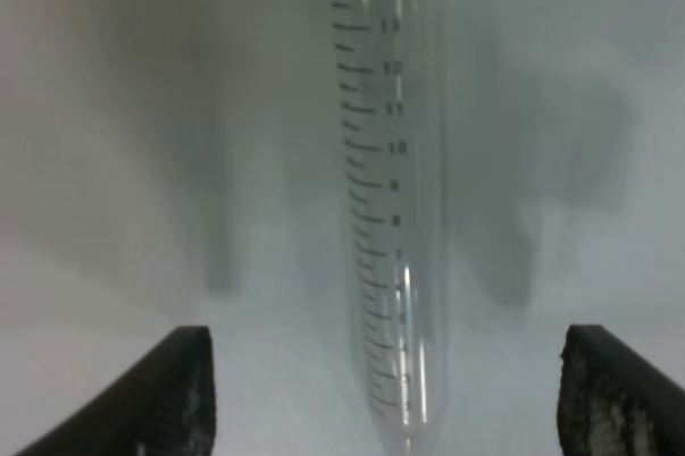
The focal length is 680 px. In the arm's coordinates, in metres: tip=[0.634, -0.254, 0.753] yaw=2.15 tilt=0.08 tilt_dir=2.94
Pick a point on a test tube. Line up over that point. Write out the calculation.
Test tube: pixel (386, 210)
Spot straight below the gripper: (375, 302)
Offset right in the image ≈ 0.002 m
Offset up in the image ≈ 0.021 m
Image right, in the arm's axes = (cos(yaw), sin(yaw)) = (cos(2.15), sin(2.15)) = (-0.547, 0.837)
Image up, in the arm's axes = (-sin(yaw), cos(yaw)) = (-0.837, -0.547)
Move = offset right * image right + offset up * image up = 0.002 * (-0.547, 0.837) + 0.021 * (-0.837, -0.547) = (-0.019, -0.010) m
New position = tip + move = (0.634, -0.254) + (-0.019, -0.010) = (0.615, -0.264) m
Length of the move = sqrt((-0.019)^2 + (-0.010)^2) = 0.021 m
Lined up before the move (within 0.02 m)? 0.021 >= 0.02, so no
